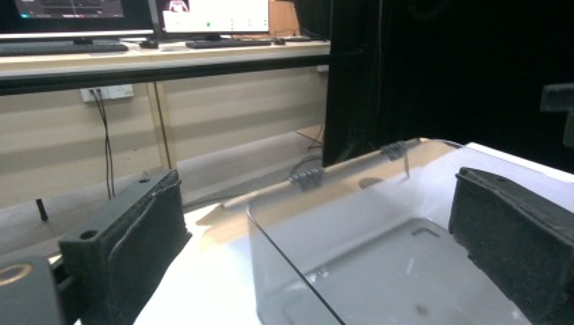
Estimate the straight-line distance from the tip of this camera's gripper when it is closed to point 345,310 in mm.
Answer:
167

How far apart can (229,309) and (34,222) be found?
1621 mm

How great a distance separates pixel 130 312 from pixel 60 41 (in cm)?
163.5

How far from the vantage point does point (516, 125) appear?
1121 mm

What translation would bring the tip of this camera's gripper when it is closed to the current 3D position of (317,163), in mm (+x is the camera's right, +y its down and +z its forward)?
(192, -5, 1873)

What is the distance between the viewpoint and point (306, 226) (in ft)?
0.821

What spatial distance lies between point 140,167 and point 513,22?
5.141ft

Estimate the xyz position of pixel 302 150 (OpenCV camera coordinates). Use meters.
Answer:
(0.109, -0.086, 2.137)

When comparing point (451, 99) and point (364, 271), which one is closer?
point (364, 271)

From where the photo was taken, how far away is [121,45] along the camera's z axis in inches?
51.10

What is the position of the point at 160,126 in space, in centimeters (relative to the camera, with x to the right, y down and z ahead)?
(-56.1, -16.0, 129.4)

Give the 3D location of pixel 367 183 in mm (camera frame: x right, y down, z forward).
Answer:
(75, 19, 276)

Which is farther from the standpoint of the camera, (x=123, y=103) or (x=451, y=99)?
(x=451, y=99)

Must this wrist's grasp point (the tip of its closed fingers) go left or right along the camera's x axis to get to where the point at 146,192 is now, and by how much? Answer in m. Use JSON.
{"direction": "left", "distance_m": 0.046}

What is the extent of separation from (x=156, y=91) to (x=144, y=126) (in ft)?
0.519

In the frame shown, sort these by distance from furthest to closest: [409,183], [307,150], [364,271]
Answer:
[307,150]
[409,183]
[364,271]

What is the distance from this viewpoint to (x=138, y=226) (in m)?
0.070

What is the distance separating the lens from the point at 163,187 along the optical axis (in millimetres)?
82

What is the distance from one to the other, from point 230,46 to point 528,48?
1201mm

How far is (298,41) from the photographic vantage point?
176.9 centimetres

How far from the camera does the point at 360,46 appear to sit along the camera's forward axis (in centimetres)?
132.1

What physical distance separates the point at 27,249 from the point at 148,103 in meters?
0.795

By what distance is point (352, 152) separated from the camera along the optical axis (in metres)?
1.569

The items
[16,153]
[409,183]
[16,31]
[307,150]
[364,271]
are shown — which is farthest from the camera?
[307,150]

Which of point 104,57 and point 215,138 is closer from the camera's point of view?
point 104,57

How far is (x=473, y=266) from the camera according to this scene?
0.904ft

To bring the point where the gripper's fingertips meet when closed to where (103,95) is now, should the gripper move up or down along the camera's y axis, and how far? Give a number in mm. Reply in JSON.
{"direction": "up", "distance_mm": 259}
